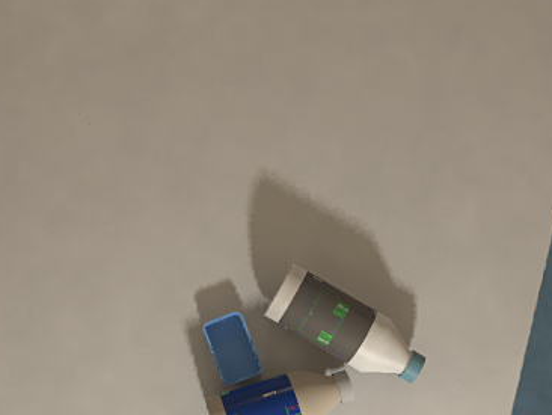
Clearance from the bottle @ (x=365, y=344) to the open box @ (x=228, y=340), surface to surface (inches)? 0.8 inches
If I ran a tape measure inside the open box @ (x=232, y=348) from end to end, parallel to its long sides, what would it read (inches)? 2.5 inches
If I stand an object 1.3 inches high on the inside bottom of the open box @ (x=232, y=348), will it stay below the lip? no
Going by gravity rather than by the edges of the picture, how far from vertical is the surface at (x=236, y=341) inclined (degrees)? 90°
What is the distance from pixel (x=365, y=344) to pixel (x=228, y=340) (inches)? 5.6 inches
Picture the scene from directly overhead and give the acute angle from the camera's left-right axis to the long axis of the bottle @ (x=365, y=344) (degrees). 30°
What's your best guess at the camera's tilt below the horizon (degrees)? 77°
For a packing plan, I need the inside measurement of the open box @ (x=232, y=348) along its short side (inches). 1.5 inches
